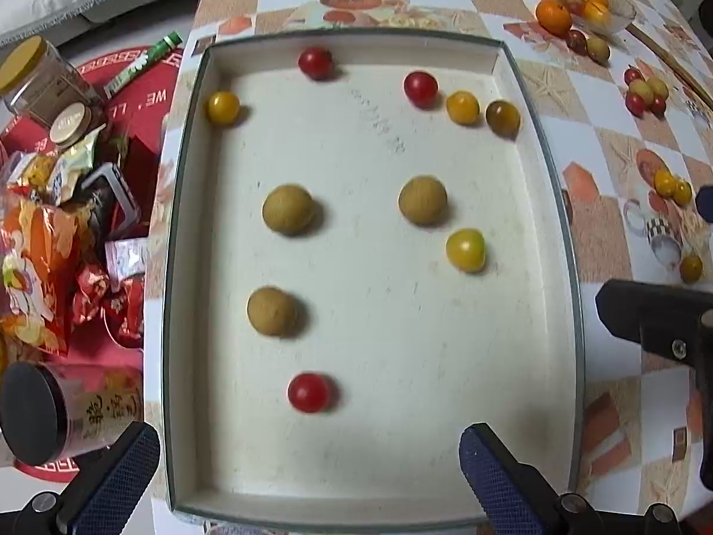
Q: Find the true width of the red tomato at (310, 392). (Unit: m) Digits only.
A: 0.021
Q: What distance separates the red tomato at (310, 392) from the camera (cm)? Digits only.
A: 17.0
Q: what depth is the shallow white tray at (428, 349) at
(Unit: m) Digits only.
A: 0.184
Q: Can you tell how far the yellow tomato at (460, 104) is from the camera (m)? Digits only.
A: 0.182
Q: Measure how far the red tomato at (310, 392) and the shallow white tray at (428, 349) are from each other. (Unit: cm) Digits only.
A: 6.6
